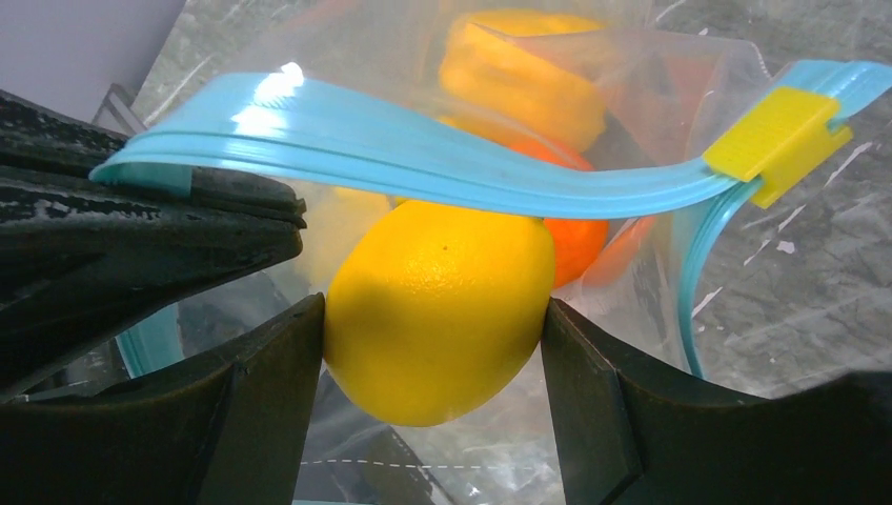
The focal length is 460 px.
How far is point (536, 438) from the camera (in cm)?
28.8
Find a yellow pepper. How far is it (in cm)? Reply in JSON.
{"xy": [500, 78], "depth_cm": 22.5}
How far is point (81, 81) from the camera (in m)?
0.455
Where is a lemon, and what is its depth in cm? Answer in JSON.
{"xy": [441, 286], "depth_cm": 11.8}
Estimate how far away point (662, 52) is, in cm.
26.1
